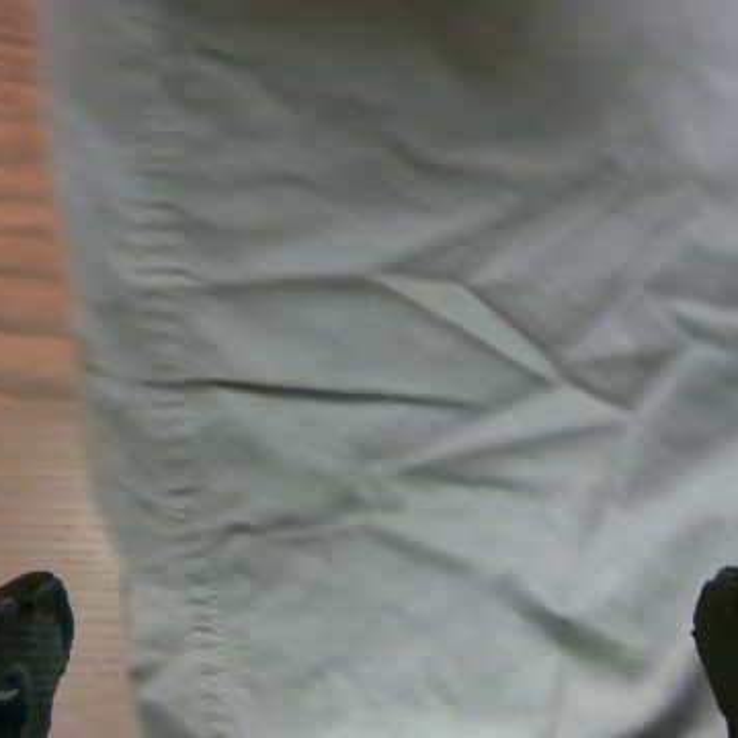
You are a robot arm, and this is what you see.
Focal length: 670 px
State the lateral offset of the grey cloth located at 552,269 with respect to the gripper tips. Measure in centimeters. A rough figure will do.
right 5
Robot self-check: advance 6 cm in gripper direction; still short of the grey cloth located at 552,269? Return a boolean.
true
